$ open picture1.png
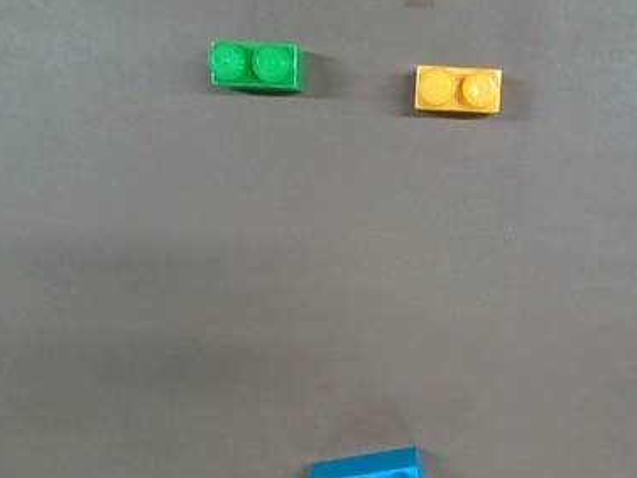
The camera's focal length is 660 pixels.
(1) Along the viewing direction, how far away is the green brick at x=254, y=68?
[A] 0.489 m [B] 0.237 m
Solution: [A]
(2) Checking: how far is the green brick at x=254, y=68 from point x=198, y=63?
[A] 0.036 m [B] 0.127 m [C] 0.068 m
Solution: [C]
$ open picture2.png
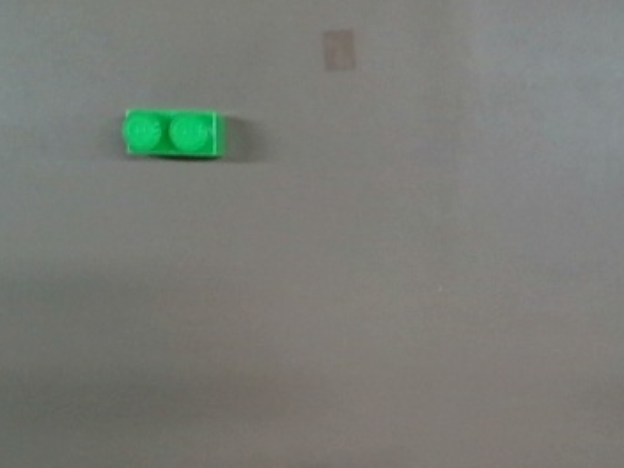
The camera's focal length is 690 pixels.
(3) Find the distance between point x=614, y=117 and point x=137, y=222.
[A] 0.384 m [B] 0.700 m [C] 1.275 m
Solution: [A]
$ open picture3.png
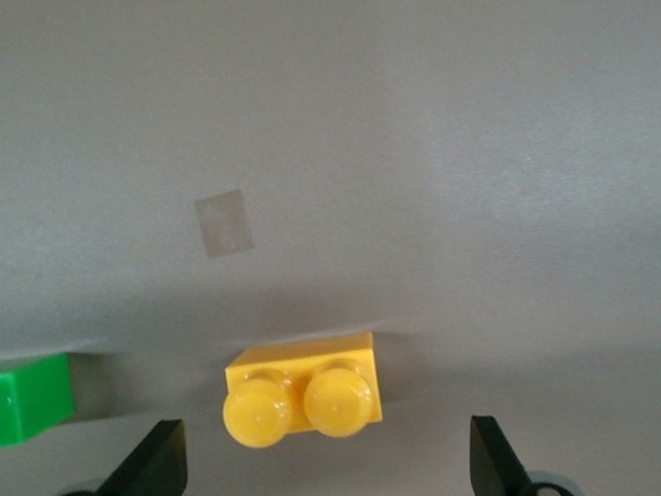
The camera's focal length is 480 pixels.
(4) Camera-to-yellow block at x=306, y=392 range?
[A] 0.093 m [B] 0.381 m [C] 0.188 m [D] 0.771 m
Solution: [C]
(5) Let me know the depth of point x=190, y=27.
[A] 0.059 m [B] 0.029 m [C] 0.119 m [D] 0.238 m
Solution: [D]
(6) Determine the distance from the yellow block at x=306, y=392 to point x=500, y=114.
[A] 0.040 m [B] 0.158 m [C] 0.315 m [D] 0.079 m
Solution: [B]
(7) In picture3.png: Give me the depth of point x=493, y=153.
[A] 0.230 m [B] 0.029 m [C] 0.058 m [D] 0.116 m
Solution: [A]
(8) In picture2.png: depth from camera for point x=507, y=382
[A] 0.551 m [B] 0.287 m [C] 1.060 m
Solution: [A]
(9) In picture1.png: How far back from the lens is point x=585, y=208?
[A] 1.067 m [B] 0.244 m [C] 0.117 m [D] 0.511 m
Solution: [D]
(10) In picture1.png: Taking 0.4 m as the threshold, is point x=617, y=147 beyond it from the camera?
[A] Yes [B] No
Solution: [A]
